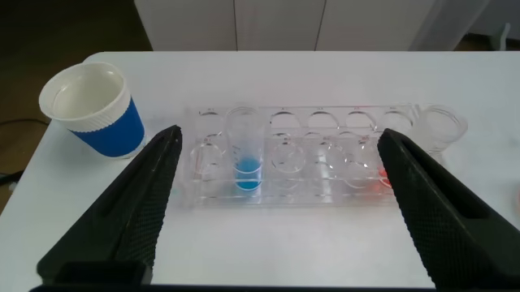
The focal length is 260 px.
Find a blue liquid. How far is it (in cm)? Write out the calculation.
Location: (249, 165)
Endpoints: (236, 173), (261, 173)
Apparent size = 261 - 236 = 25 px
Physical size ≈ 2.4 cm
Depth = focal length × physical size / apparent size = 260 × 2.4 / 25 = 25.0 cm
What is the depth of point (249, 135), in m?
0.241
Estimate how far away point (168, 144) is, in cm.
10.2
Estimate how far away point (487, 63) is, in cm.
39.2
